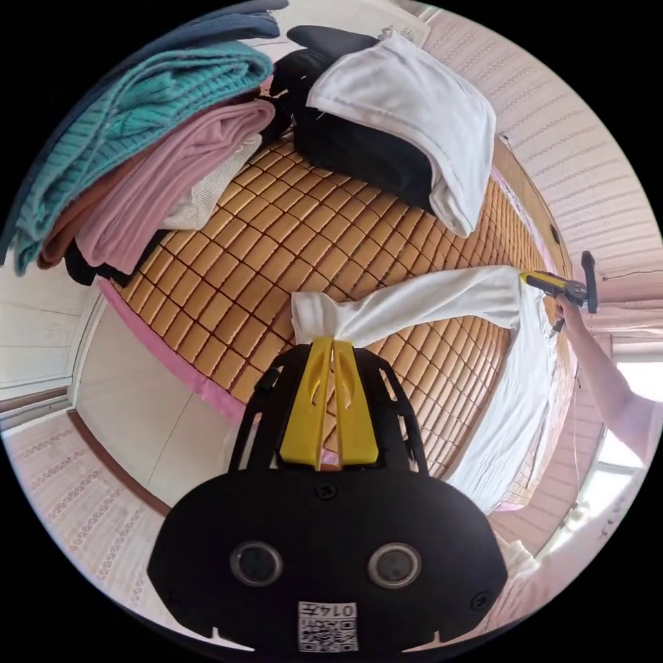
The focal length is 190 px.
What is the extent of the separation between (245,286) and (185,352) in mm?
97

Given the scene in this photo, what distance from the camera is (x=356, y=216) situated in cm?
22.6

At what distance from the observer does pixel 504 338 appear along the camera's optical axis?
0.315 meters

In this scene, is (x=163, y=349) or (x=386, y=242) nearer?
(x=163, y=349)

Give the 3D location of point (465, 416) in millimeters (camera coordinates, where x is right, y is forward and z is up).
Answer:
(232, 279, -137)

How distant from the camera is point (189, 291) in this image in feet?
0.573

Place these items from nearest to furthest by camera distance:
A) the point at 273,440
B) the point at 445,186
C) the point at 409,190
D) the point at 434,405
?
the point at 273,440 → the point at 445,186 → the point at 409,190 → the point at 434,405

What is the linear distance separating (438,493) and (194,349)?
0.742 feet

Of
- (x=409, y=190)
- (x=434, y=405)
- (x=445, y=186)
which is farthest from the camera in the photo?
(x=434, y=405)

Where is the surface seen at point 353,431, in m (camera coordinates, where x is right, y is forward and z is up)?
(0.008, 0.068, -0.035)

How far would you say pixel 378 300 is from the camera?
0.737ft

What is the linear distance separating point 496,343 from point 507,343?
0.054m

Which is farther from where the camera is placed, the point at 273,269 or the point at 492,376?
the point at 492,376

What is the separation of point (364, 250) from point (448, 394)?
0.800 feet

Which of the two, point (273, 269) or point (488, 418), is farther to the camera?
point (488, 418)

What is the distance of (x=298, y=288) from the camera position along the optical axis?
206mm

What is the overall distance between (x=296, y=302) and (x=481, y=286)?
0.309m

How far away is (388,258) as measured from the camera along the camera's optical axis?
0.777 ft

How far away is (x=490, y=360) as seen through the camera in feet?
0.972

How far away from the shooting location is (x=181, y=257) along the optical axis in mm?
171

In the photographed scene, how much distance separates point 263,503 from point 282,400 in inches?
1.67

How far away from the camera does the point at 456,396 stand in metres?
0.272

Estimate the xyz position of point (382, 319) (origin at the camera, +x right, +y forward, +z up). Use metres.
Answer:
(0.060, 0.231, 0.022)
